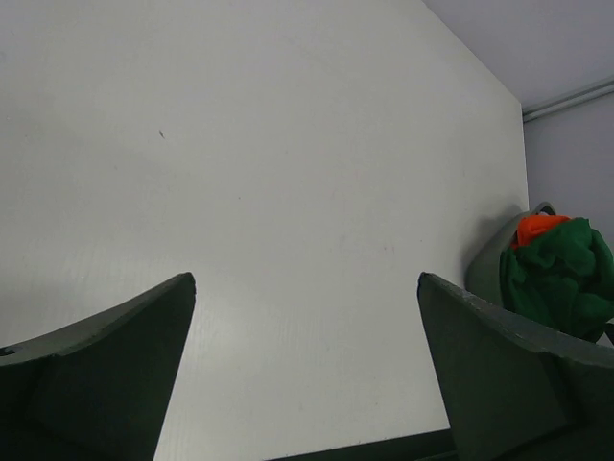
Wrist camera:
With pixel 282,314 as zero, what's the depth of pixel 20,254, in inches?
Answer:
-5.0 in
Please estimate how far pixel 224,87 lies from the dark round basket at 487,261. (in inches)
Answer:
18.8 in
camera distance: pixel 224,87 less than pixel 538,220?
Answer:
Yes
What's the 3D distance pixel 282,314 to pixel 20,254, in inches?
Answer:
8.7 in
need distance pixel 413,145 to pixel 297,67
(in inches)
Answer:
9.0 in
